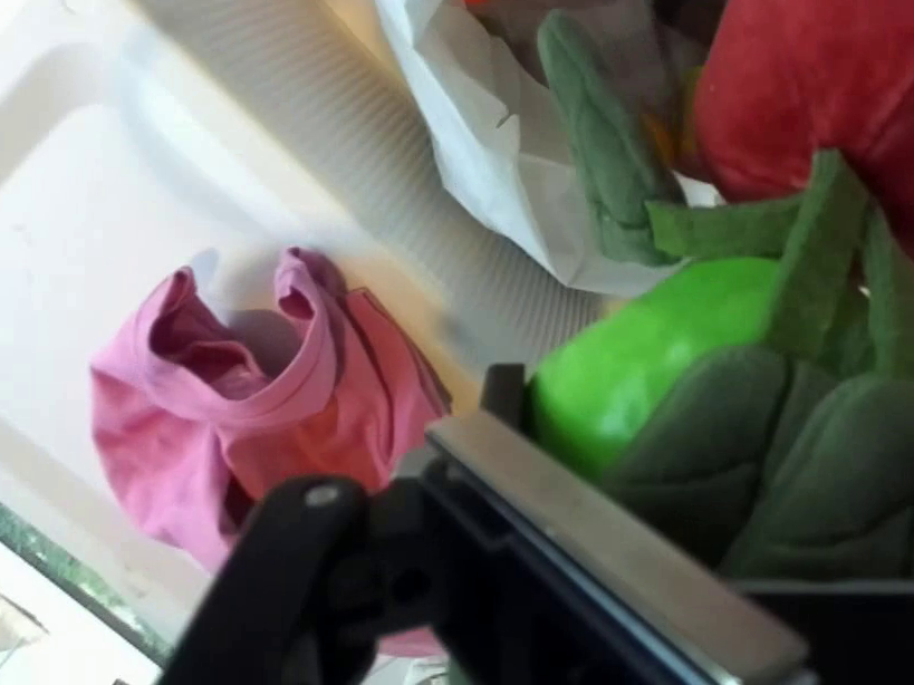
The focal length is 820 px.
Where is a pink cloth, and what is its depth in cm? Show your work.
Location: (323, 427)
Endpoints: (103, 466), (396, 321)
Apparent span = √((396 − 103)² + (466 − 321)²) = 327 px
True span ≈ 15.4 cm
Distance = focal length × true span / apparent span = 820 × 15.4 / 327 = 38.6 cm
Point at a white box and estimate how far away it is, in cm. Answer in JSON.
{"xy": [55, 215], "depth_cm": 37.9}
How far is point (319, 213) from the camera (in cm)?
36.3
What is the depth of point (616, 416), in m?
0.134
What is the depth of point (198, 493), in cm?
35.0
